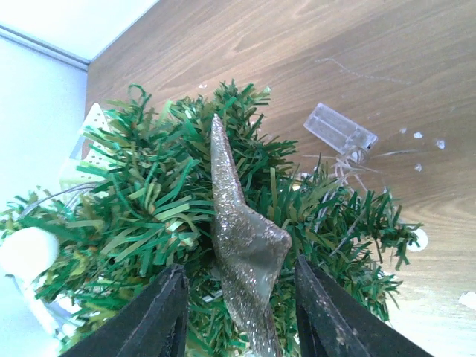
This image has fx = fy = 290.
**Which way, left or right in the camera's view, would the white snowman ornament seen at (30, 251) move if kicked on the side turned toward the silver glitter star? Answer in JSON.**
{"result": "left"}

**For someone behind the camera facing the same way, is the white snowman ornament on their left-hand side? Answer in JSON.**
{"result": "yes"}

